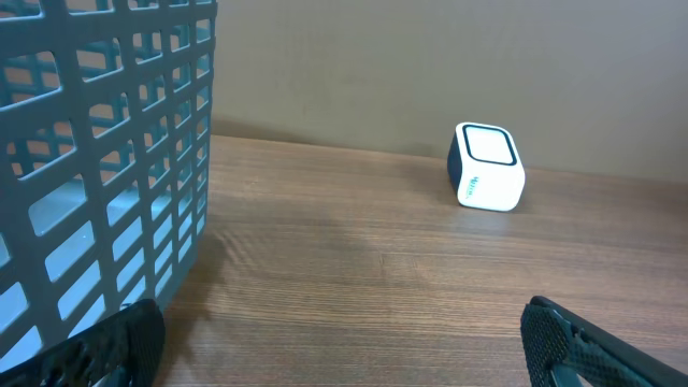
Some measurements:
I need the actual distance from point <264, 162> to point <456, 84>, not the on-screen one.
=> approx 0.339 m
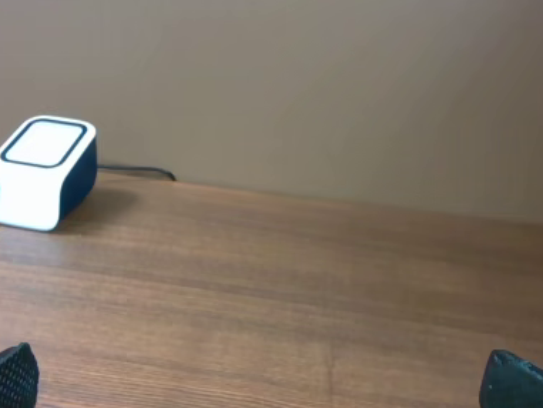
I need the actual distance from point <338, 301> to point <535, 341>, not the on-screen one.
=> approx 0.177 m
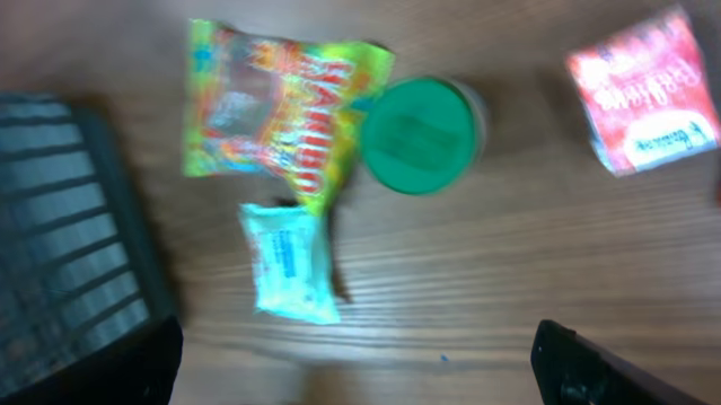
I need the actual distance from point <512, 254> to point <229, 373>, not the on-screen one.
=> approx 0.392 m
